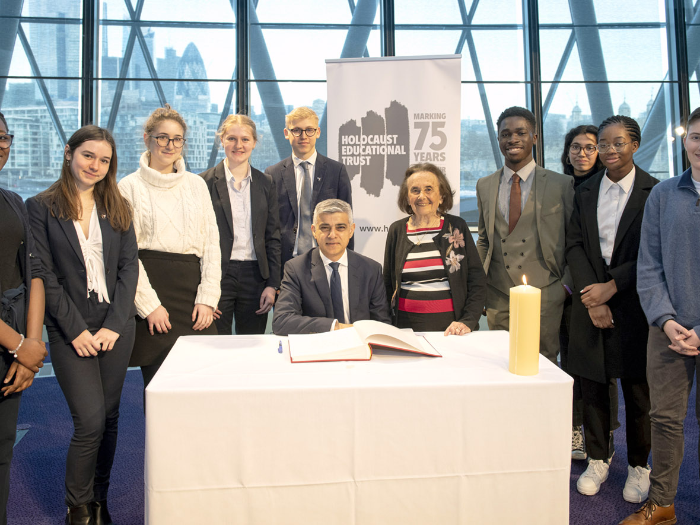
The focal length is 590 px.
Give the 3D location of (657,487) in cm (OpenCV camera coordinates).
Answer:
(108, 79, 207)

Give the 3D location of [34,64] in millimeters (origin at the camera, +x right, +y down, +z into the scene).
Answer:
(-2908, -1824, 5379)

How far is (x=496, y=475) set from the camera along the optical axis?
4.67 ft

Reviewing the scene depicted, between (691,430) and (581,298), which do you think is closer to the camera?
(581,298)

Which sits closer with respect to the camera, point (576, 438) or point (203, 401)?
point (203, 401)

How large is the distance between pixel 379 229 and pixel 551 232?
1317 millimetres

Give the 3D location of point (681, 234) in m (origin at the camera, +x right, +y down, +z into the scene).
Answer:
(1.12, -0.09, 1.99)

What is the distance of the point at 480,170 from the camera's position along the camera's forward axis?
5.94m

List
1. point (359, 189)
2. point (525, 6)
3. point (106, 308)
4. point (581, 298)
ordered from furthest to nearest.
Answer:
1. point (525, 6)
2. point (359, 189)
3. point (581, 298)
4. point (106, 308)

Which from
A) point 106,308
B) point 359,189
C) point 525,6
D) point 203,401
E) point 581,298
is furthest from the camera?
point 525,6

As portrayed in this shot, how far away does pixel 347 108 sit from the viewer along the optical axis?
370 cm

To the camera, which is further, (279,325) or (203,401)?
(279,325)

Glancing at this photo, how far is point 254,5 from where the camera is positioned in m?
5.63

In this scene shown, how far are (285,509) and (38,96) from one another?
5271mm

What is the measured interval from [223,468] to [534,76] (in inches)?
209

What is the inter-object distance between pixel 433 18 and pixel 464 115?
3.26 ft

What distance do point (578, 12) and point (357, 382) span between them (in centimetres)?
566

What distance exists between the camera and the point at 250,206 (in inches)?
106

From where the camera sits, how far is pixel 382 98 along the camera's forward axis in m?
3.67

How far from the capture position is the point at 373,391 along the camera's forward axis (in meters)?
1.38

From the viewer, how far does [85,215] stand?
1995 mm

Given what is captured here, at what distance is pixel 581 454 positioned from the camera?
2724 mm

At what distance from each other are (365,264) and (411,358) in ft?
2.40
